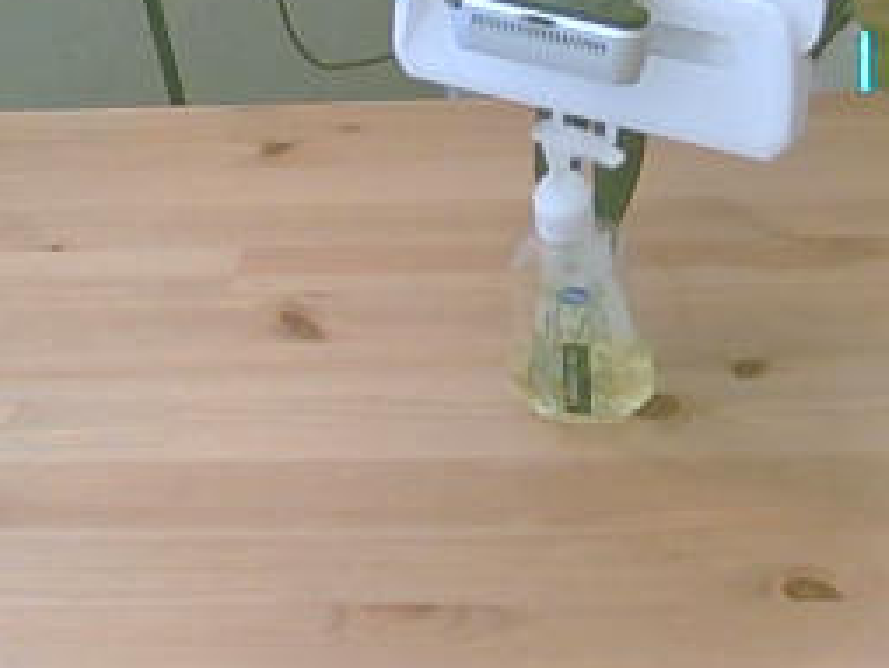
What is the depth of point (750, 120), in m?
0.597
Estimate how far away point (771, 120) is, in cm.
59.3
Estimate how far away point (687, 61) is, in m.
0.599
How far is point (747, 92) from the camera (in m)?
0.593
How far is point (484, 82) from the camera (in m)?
0.645
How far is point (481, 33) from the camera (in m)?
0.636
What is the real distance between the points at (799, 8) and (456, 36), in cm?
16.2
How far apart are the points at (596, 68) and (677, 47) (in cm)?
4.0
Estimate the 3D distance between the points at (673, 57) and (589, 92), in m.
0.045
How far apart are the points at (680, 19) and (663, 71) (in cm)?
2.6
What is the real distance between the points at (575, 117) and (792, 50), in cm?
11.2
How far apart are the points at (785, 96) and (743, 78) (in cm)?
2.0
